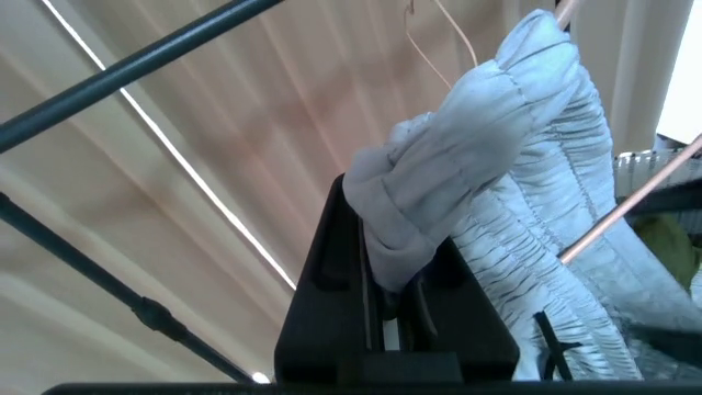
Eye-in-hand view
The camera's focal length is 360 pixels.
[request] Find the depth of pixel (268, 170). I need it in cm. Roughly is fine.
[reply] 80 cm
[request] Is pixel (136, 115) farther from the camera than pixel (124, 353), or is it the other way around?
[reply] pixel (124, 353)
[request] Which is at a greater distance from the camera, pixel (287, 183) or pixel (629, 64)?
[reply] pixel (629, 64)
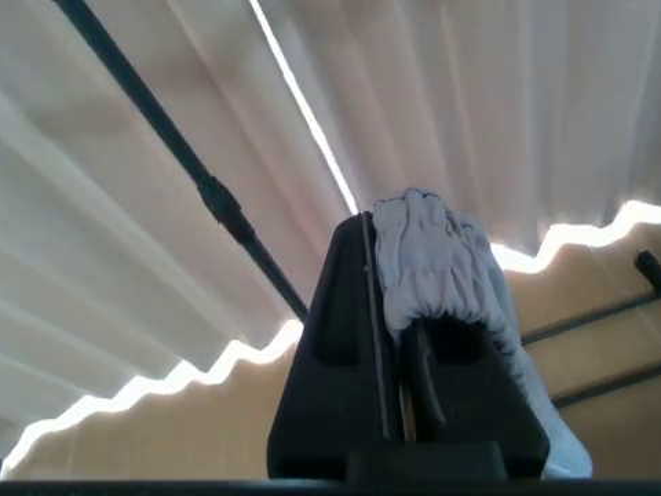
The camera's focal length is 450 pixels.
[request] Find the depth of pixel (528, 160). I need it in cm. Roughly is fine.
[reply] 94 cm
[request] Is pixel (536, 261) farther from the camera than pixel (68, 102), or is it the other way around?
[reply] pixel (536, 261)
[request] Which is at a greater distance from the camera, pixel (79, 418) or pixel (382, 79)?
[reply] pixel (79, 418)
